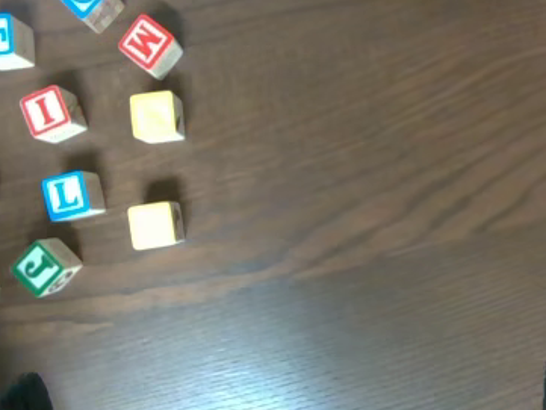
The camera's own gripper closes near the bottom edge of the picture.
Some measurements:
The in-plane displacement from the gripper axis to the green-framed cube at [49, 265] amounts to 17.0 cm left and 10.5 cm down.
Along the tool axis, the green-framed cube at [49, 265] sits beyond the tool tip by 23.2 cm.
